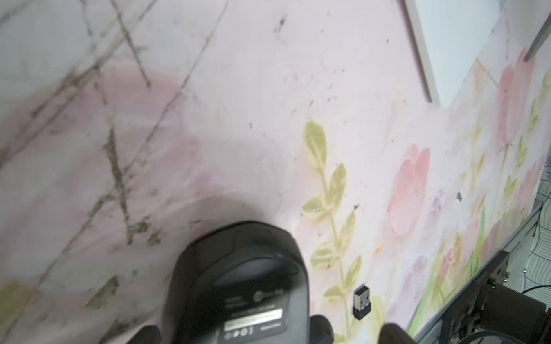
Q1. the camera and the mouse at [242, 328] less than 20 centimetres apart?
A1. yep

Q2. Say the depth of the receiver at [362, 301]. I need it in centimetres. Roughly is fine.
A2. 19 centimetres

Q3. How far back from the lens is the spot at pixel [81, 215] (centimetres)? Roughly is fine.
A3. 8 centimetres

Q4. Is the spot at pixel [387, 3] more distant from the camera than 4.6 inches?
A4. yep

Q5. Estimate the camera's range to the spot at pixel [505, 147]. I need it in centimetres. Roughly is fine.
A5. 33 centimetres

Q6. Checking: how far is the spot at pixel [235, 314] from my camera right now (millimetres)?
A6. 92 millimetres

